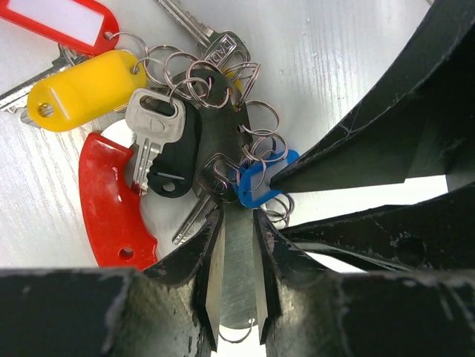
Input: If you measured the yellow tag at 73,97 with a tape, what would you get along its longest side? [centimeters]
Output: 4.9 cm
